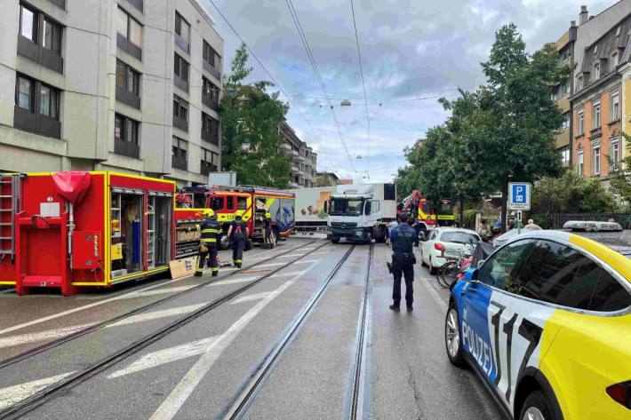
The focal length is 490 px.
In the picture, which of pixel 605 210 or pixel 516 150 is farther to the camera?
pixel 605 210

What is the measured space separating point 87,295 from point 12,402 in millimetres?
6302

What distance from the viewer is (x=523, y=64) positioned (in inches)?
810

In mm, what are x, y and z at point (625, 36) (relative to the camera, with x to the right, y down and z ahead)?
(18190, -10178, 28797)

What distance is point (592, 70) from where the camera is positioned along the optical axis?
109ft

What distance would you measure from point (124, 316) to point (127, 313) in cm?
29

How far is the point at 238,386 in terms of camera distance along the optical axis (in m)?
4.72

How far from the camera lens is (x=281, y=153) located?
4166 centimetres

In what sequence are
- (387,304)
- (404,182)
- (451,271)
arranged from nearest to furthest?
(387,304) < (451,271) < (404,182)

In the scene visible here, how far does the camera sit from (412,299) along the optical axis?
8.95 m

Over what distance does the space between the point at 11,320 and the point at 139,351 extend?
3231mm

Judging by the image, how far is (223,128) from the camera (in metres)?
41.5

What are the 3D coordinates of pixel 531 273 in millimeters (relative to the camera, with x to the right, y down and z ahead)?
(1603, 467, 3631)

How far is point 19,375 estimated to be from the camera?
199 inches

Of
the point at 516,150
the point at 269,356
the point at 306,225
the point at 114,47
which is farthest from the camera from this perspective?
the point at 306,225

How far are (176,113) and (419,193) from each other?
59.0ft

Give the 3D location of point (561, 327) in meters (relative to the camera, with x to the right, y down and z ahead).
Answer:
(1.40, 0.67, 2.79)

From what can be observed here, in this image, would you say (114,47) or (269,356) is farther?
(114,47)

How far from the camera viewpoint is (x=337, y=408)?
168 inches

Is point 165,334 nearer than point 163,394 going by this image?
No

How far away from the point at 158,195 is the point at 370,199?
1672 cm

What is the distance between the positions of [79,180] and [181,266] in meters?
4.08

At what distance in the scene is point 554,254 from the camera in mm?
3395
